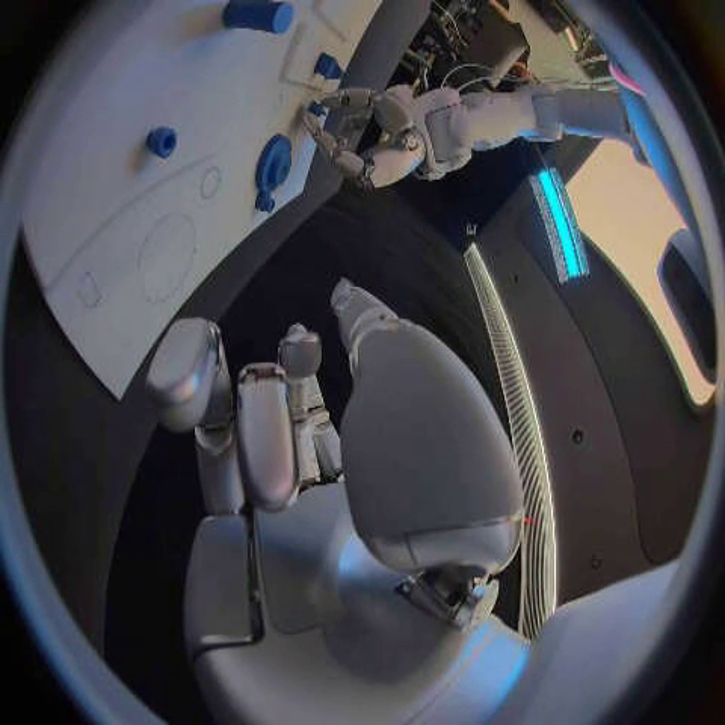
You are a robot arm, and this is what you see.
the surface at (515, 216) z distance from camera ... 1.89 m
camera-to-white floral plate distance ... No white floral plate in view
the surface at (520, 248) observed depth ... 1.79 m
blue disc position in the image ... (274, 165)
